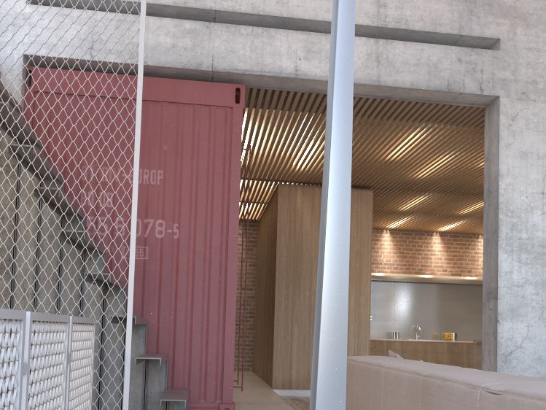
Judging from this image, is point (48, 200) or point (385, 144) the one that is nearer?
point (48, 200)

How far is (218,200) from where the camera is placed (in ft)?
19.2

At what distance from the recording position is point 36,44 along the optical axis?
5.81 meters

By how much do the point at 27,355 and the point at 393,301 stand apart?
11.3 m

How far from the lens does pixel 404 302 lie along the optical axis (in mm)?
13322

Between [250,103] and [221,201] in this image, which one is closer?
[221,201]

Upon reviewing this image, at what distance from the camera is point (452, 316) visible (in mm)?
13377

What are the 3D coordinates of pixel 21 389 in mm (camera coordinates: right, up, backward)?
(-1042, -760, -2613)

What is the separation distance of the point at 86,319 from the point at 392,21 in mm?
3984

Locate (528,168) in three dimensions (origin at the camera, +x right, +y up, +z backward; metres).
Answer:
(2.44, 0.34, -6.10)

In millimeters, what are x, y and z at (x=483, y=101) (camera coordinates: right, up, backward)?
(2057, 1003, -6355)

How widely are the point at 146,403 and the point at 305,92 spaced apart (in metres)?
3.25

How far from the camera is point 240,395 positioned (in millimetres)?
8242

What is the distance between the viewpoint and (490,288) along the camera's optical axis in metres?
5.99

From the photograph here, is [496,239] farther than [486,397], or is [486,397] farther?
[496,239]

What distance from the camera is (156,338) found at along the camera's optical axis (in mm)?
5557

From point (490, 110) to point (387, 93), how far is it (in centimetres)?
106

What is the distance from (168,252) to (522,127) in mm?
3531

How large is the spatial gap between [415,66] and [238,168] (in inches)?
75.7

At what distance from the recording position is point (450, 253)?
14086mm

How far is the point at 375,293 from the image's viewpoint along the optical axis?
13.3m

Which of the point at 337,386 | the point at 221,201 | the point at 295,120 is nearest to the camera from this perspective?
the point at 337,386

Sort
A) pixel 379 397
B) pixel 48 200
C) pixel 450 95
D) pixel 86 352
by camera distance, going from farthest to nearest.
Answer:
1. pixel 450 95
2. pixel 48 200
3. pixel 86 352
4. pixel 379 397
